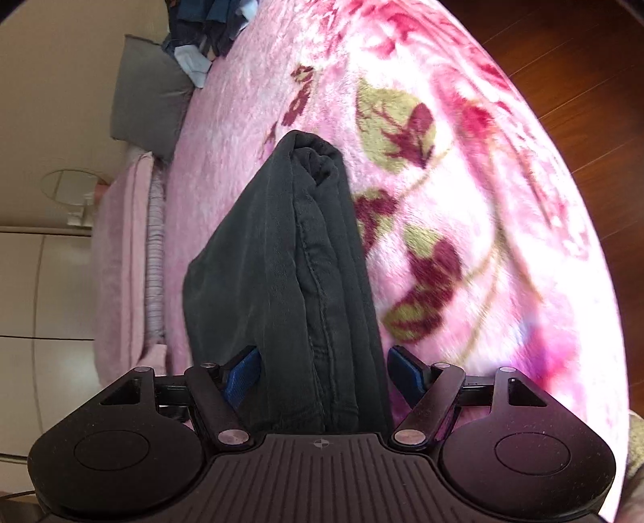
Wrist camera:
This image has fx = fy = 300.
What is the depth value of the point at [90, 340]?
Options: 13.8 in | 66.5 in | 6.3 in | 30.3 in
66.5 in

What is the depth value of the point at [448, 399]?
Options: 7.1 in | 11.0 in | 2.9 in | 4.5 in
2.9 in

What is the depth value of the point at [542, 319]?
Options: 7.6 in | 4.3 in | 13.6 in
4.3 in

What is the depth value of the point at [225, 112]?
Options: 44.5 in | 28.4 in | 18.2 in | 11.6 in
18.2 in

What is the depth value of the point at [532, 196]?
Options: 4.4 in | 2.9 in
4.4 in

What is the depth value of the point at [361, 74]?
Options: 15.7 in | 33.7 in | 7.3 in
7.3 in

